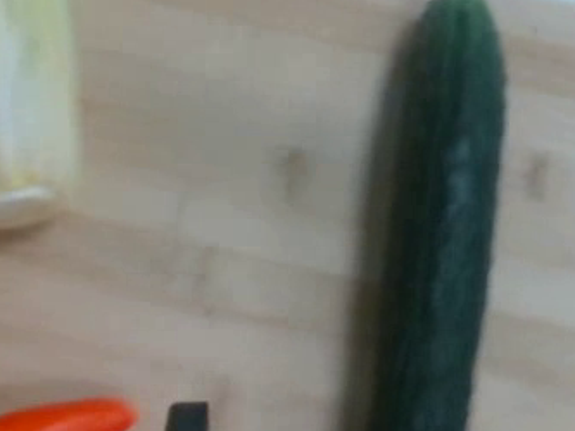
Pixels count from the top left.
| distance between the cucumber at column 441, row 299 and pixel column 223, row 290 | 83 mm |
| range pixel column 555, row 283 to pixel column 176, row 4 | 187 mm |
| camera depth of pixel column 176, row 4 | 427 mm |
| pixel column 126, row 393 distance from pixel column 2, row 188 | 86 mm |
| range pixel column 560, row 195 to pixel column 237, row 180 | 128 mm |
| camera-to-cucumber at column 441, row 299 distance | 359 mm |
